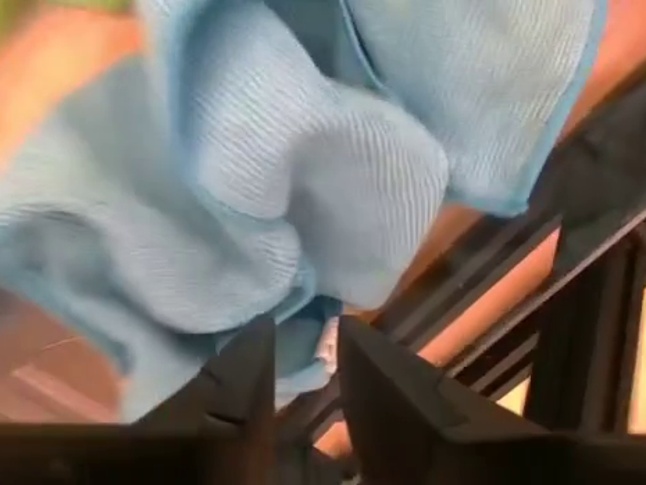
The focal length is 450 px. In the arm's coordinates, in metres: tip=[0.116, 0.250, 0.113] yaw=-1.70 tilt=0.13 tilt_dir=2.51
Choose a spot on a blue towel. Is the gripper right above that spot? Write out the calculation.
Blue towel: pixel (306, 327)
Where the gripper would land: (305, 250)
Error right in the picture: about 0.003 m
Error up in the picture: about -0.037 m
Picture right, in the arm's axes = (cos(yaw), sin(yaw)) = (cos(-1.70), sin(-1.70)) = (-0.129, -0.992)
Picture up, in the arm's axes = (-sin(yaw), cos(yaw)) = (0.992, -0.129)
Move = error right * picture right + error up * picture up = 0.003 * (-0.129, -0.992) + (-0.037) * (0.992, -0.129) = (-0.037, 0.002) m
New position = tip + move = (0.116, 0.250) + (-0.037, 0.002) = (0.079, 0.252) m
Distance to move = sqrt((-0.037)^2 + 0.002^2) = 0.037 m
Lined up (within 0.02 m)? 0.037 >= 0.02, so no
